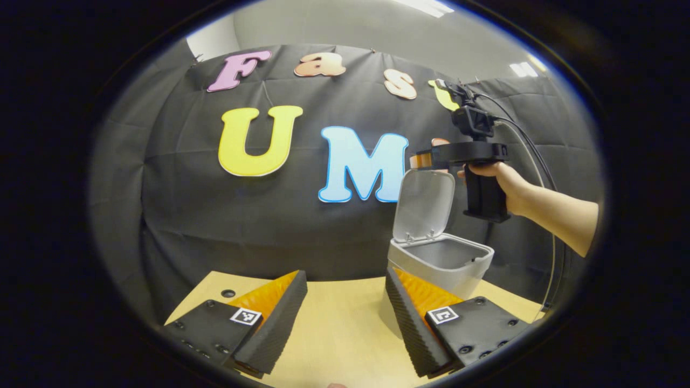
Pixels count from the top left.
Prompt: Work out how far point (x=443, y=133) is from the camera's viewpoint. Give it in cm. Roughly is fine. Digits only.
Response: 75

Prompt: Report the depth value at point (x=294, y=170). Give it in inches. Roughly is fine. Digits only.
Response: 23

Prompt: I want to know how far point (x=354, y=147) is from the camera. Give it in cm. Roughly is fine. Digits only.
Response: 61

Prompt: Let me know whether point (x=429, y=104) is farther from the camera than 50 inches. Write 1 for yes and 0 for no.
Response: 0

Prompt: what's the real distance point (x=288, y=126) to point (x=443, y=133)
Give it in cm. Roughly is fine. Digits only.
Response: 77

